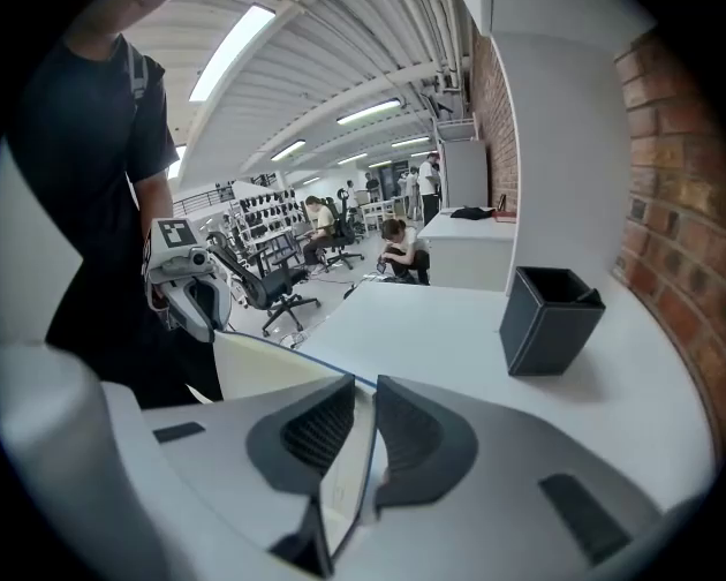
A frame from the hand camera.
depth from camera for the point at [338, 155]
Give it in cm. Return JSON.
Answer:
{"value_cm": 435.5}
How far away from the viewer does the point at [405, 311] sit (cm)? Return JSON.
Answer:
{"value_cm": 34.3}
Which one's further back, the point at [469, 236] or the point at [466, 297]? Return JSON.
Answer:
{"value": "point at [469, 236]"}
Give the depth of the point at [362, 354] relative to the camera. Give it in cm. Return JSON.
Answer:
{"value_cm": 27.3}
